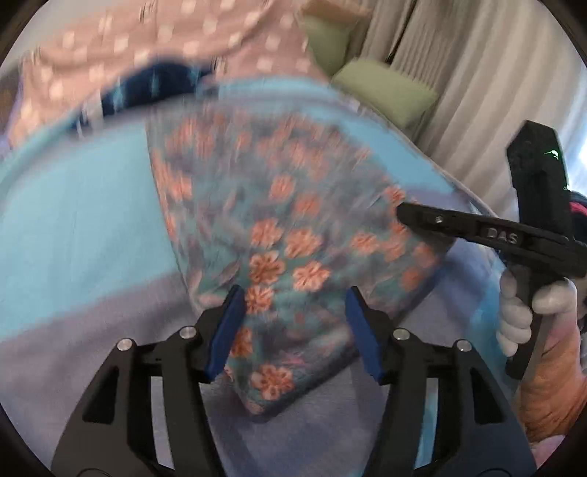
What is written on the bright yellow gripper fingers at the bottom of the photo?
The gripper fingers at the bottom are black, not bright yellow, and no writing can be seen on them.
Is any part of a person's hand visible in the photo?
Yes, part of a hand can be seen at the right edge.
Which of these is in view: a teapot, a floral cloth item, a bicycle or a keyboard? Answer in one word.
Cloth
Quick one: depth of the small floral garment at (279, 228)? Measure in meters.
About 0.153 m.
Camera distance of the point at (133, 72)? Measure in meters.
About 0.255 m.
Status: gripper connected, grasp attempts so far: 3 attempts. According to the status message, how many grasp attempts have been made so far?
The status message says 3 attempts have been made so far.
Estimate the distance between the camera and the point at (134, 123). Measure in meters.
About 0.250 m.
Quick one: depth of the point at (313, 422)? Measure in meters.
About 0.095 m.
